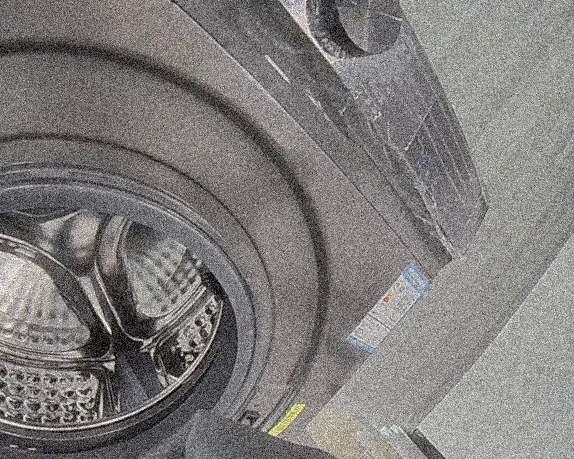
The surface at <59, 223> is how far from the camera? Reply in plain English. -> The camera sees the surface at <59, 223> at a depth of 17.5 inches.
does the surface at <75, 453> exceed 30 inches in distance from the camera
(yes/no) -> no
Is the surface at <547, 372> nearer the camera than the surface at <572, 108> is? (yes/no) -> no
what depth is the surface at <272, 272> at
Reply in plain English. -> The distance from the camera to the surface at <272, 272> comes out to 11.5 inches.
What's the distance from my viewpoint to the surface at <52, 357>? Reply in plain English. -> The depth at the surface at <52, 357> is 19.4 inches.
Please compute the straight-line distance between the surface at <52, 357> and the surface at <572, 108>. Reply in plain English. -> The segment joining the surface at <52, 357> and the surface at <572, 108> has a length of 81.2 inches.
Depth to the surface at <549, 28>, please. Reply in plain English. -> The range from the camera to the surface at <549, 28> is 42.7 inches.
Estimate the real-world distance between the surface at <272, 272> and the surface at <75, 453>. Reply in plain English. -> A string stretched from the surface at <272, 272> to the surface at <75, 453> would measure 11.6 inches.
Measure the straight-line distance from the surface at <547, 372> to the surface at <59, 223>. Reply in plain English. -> The actual distance between the surface at <547, 372> and the surface at <59, 223> is close to 98.7 inches.
